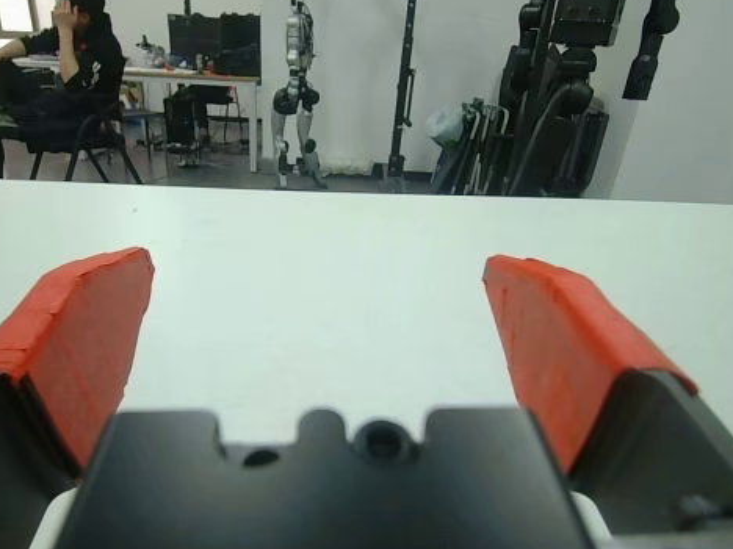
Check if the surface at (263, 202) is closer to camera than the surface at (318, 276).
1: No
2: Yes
1
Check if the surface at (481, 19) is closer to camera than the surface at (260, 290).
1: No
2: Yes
1
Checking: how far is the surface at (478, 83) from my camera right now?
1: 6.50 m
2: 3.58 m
2
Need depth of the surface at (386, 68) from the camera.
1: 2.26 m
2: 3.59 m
2
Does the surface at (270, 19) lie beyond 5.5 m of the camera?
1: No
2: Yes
1
